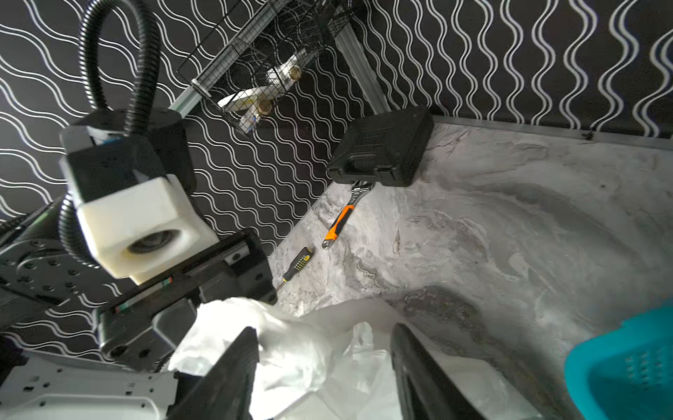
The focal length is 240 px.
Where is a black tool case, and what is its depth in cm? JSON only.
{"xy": [382, 146], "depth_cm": 55.4}
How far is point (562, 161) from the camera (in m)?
0.374
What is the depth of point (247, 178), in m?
0.628
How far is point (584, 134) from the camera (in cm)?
38.5
